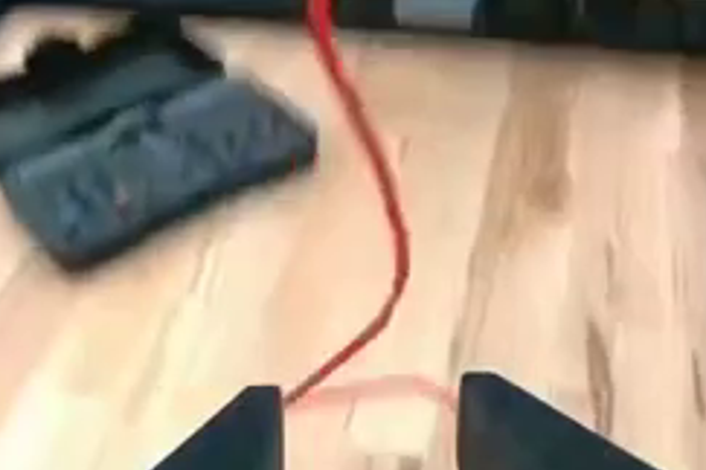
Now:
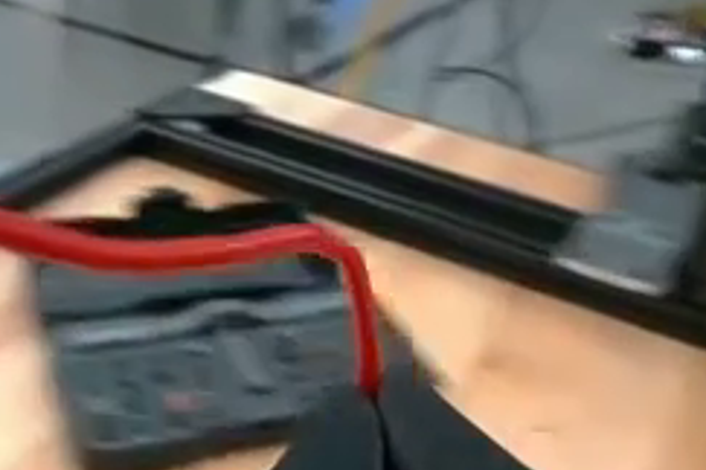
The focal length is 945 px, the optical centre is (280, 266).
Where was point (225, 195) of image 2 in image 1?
[102, 20]
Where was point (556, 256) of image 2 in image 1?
[392, 7]
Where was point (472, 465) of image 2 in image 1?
on the gripper
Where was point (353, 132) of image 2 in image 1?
out of view
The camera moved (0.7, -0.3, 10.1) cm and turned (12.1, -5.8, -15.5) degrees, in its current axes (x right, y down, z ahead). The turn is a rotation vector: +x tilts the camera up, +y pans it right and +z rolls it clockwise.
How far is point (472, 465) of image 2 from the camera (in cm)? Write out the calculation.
Match in image 1: it moves with the camera, so can't triangulate
Depth by eye ≈ 8.1 cm
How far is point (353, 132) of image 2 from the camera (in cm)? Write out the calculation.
Match in image 1: out of view, so can't triangulate
Depth by eye ≈ 66.5 cm
